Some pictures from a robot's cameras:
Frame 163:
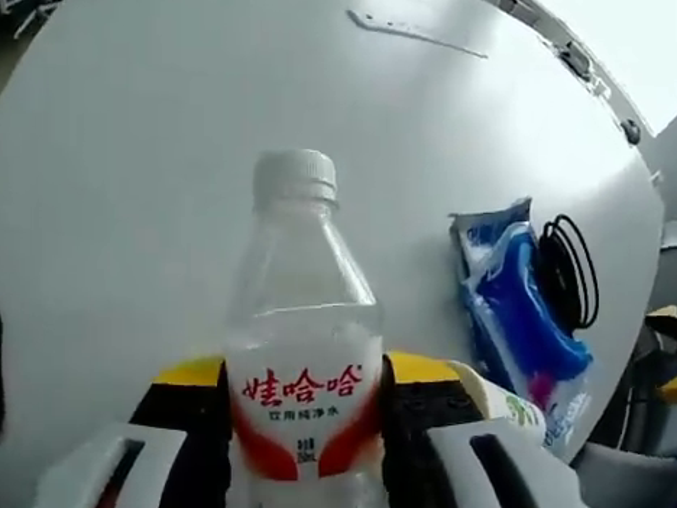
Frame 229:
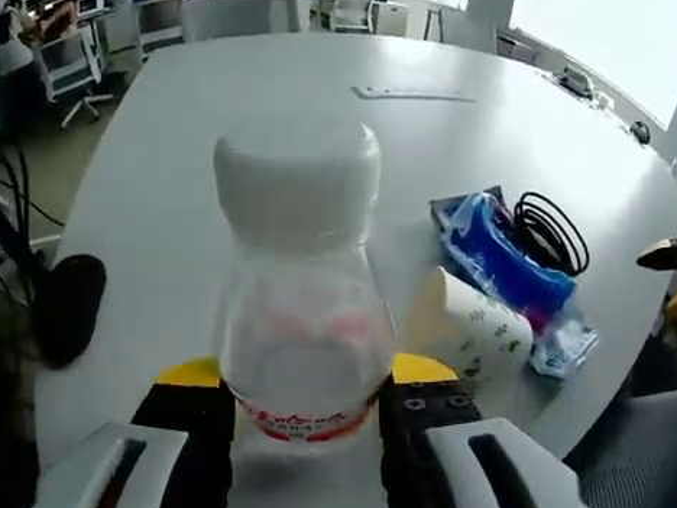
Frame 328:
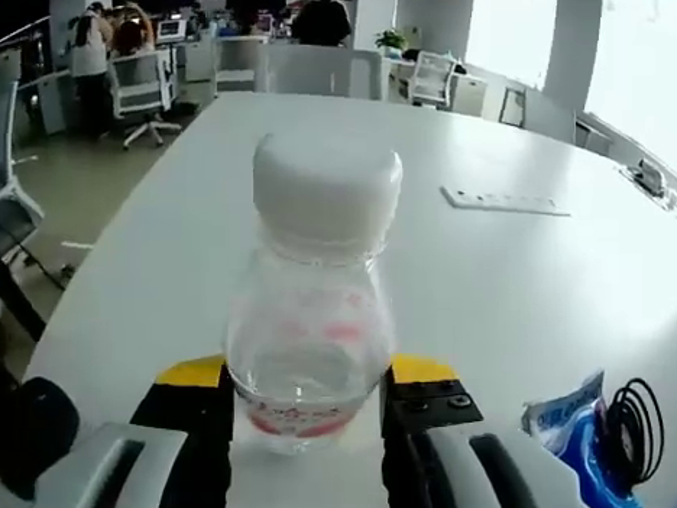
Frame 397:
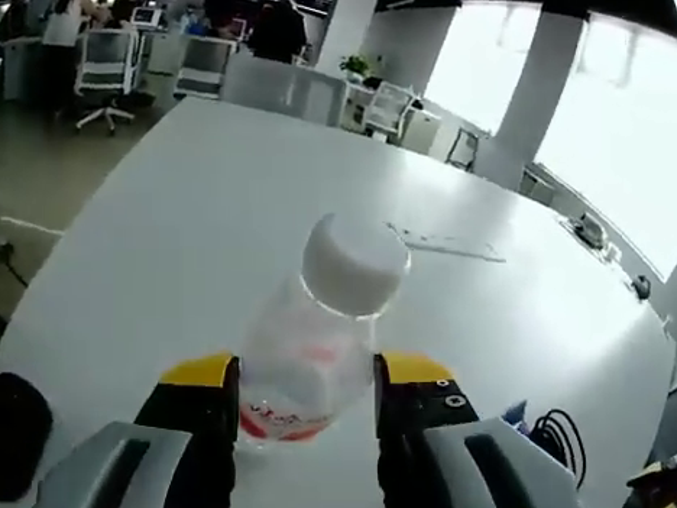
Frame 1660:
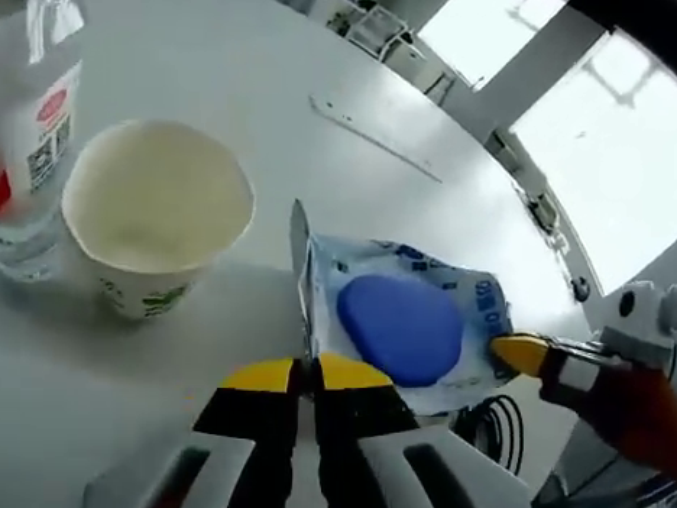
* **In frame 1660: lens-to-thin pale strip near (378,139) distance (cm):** 44.4
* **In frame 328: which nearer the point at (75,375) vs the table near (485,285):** point at (75,375)
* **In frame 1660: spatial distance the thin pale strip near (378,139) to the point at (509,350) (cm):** 35.6
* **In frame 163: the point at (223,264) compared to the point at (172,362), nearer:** point at (172,362)
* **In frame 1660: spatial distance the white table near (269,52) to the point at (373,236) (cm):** 33.6
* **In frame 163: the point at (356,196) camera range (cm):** 20.9
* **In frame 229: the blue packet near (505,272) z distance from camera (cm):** 23.0
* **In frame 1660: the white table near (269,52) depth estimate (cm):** 39.2
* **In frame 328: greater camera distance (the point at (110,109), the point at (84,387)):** point at (110,109)
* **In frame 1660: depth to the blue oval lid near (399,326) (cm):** 19.1
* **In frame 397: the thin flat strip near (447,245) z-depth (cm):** 53.5
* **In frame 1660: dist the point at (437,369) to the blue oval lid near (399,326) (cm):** 4.3
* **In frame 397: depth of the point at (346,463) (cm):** 18.9
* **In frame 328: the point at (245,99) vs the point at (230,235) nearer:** point at (230,235)
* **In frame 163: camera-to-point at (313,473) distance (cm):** 7.9
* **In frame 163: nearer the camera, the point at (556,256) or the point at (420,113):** point at (556,256)
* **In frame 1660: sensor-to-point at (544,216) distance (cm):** 138.5
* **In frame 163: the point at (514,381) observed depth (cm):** 17.3
